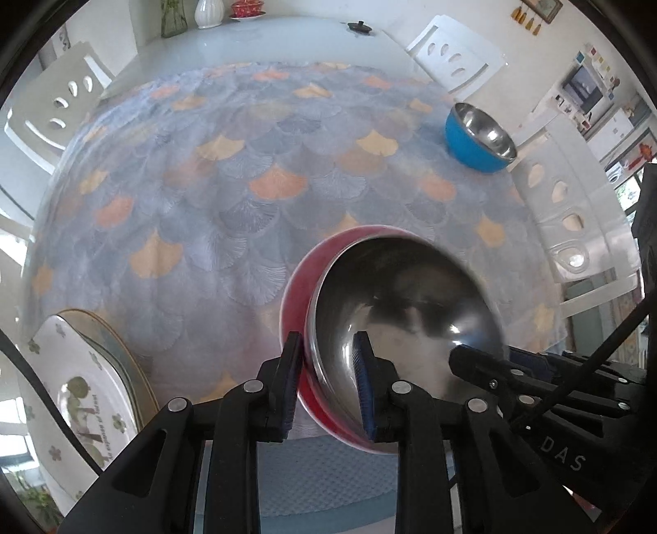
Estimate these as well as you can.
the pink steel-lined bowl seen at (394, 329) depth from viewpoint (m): 0.154
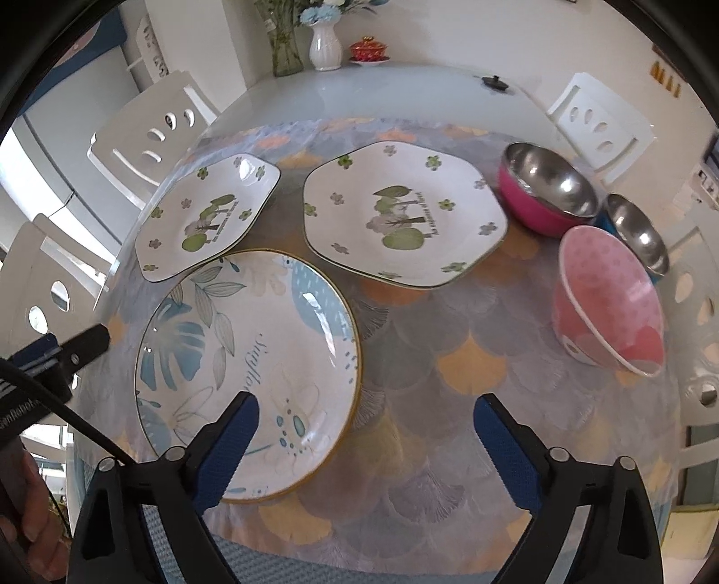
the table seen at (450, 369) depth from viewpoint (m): 0.200
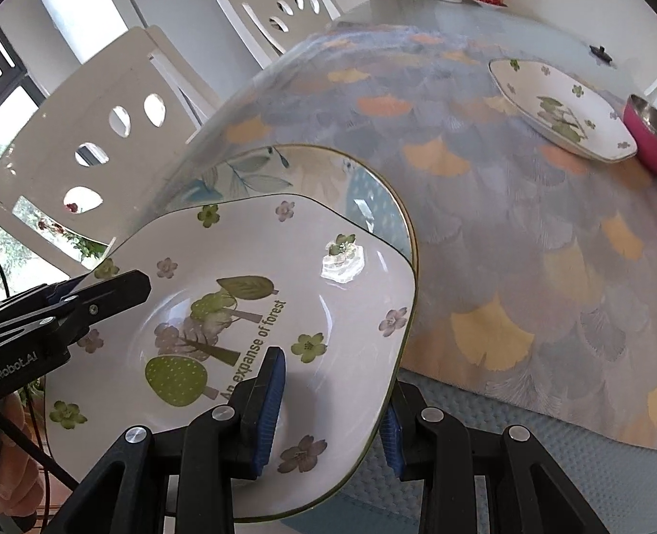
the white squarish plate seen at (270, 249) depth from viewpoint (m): 0.165
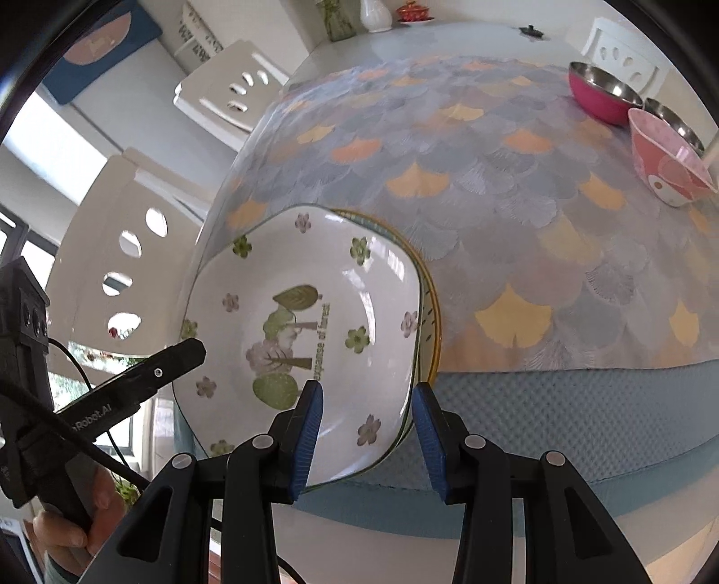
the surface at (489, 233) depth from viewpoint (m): 0.192
